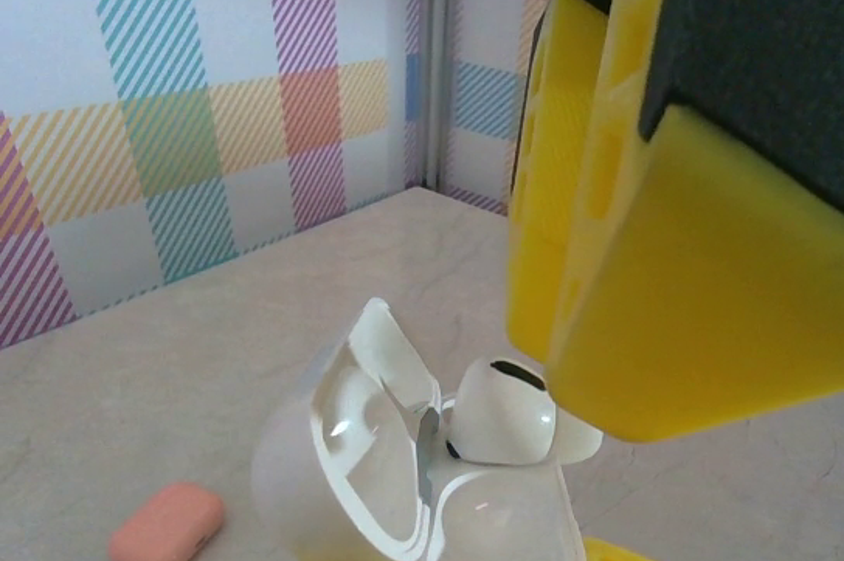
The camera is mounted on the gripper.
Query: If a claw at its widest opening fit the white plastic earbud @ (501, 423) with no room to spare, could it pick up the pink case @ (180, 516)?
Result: No
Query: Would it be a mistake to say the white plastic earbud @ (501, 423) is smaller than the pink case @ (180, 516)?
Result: No
